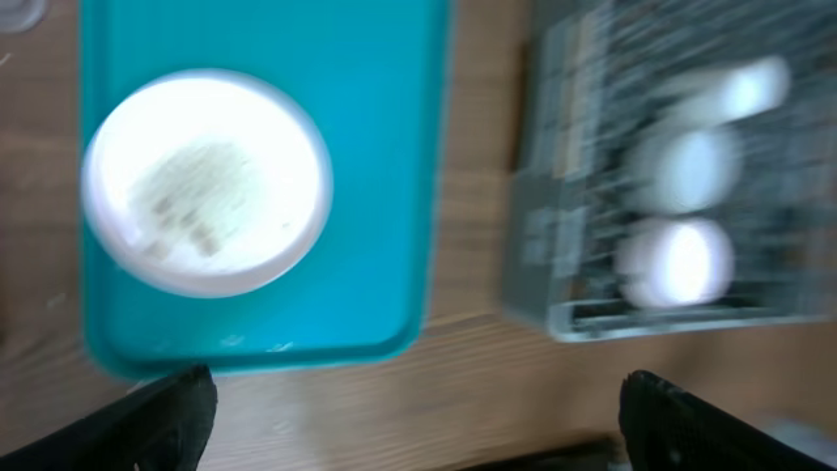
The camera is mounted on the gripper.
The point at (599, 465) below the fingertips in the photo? Yes.
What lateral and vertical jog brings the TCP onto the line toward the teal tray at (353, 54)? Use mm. Approximately 65 millimeters left and 50 millimeters up.
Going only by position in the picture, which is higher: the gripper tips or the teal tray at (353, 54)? The teal tray at (353, 54) is higher in the picture.
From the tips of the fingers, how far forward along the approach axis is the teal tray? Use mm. Around 381 millimeters forward.
